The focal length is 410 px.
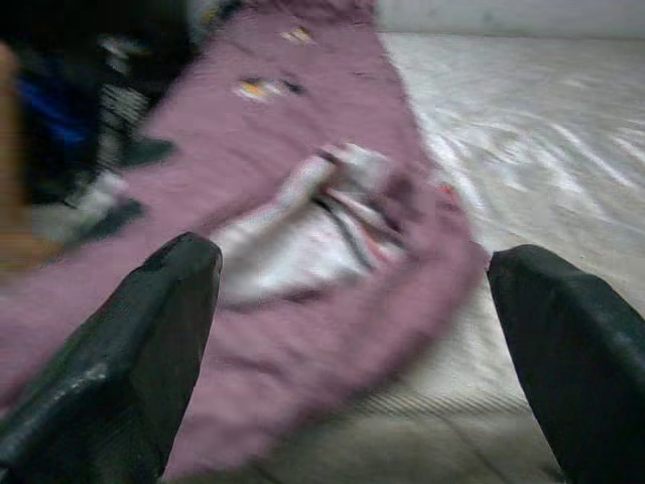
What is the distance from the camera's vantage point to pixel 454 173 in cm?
55.6

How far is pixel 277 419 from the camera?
0.251 meters

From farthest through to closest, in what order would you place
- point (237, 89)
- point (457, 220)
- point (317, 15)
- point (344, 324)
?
point (317, 15) → point (237, 89) → point (457, 220) → point (344, 324)

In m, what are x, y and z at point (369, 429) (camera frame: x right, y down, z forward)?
(0.030, 0.129, 0.278)

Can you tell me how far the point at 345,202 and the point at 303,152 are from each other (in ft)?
0.610

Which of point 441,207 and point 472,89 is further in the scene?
point 472,89

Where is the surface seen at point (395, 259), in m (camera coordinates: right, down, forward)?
(0.052, 0.015, 0.305)

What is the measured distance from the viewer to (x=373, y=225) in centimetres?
36.3

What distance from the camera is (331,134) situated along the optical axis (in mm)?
575

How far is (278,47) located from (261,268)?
83.8 centimetres

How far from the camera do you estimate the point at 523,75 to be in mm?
985

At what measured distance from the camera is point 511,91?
87.5 cm

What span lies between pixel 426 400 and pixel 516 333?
0.717ft

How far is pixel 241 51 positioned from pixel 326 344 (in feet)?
2.903

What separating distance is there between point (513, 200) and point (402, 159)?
0.146 m

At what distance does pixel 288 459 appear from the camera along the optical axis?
270mm

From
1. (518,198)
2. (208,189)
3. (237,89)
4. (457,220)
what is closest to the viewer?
(457,220)

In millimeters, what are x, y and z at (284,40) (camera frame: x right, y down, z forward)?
(-105, -515, 1065)

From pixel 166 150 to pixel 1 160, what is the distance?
51.4 cm

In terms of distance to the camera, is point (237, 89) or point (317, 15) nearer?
point (237, 89)

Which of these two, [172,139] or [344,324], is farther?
[172,139]

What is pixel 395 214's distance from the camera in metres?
0.358

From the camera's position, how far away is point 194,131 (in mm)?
599
